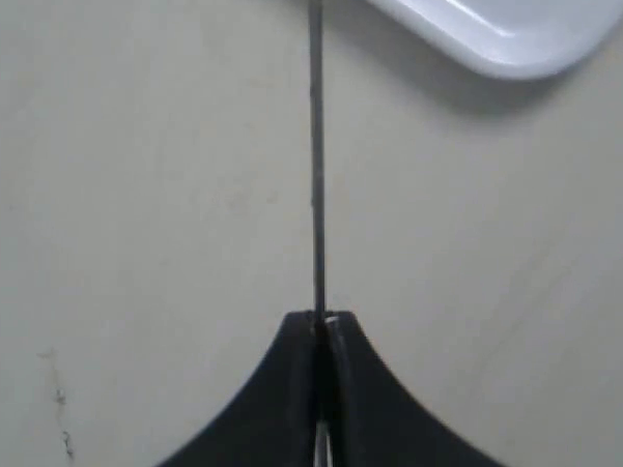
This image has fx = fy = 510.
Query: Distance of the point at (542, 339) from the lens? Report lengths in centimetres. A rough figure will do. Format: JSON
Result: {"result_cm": 20}
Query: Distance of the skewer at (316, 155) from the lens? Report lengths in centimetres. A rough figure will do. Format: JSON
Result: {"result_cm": 20}
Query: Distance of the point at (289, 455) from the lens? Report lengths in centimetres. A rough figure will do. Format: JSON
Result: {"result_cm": 7}
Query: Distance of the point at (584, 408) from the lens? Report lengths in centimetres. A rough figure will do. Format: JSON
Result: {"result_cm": 20}
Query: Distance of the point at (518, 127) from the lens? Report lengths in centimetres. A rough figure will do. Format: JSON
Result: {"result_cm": 18}
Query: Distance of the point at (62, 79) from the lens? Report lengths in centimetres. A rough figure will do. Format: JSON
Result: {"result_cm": 21}
